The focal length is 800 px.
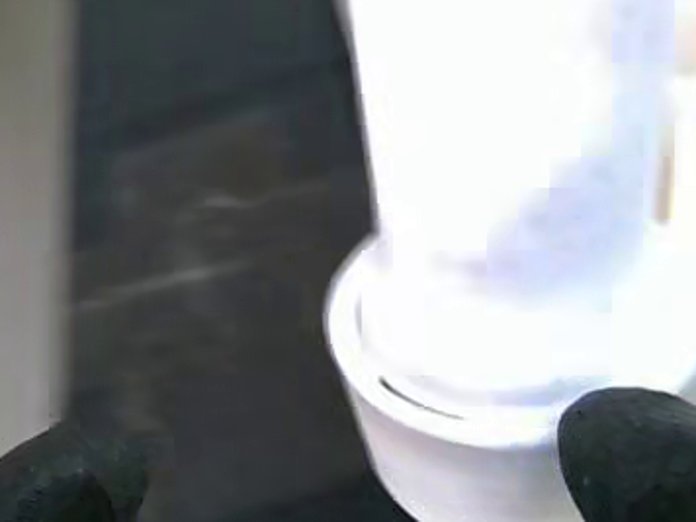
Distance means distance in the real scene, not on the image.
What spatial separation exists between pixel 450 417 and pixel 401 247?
0.086ft

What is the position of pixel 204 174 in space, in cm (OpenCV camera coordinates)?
(-4.9, -2.9, 27.5)

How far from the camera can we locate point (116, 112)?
321 millimetres

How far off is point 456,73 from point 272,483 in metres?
0.115

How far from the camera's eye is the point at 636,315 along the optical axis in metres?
0.117

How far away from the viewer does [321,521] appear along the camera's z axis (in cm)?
17.1

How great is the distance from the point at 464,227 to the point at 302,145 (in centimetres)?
17.5

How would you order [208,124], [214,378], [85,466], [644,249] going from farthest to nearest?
[208,124] > [214,378] > [644,249] > [85,466]

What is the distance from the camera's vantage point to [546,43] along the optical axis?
9.0 centimetres

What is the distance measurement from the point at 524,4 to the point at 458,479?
7.1 cm

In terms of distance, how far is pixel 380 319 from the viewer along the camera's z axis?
0.130m

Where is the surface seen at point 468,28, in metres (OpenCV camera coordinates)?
(0.013, -0.025, 0.091)

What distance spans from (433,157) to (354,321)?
0.042m

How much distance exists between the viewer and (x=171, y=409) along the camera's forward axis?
0.664ft

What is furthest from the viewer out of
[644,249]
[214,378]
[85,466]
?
[214,378]

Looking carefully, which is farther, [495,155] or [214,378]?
[214,378]

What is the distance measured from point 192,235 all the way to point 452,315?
5.81 inches

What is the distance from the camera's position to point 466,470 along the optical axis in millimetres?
122

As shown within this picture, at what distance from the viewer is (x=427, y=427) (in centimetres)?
11.8

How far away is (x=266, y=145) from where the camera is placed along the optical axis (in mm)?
282

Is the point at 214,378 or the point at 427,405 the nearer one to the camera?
the point at 427,405

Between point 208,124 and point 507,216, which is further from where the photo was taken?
point 208,124

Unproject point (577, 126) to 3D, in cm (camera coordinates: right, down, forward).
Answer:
(2.6, -1.5, 9.6)
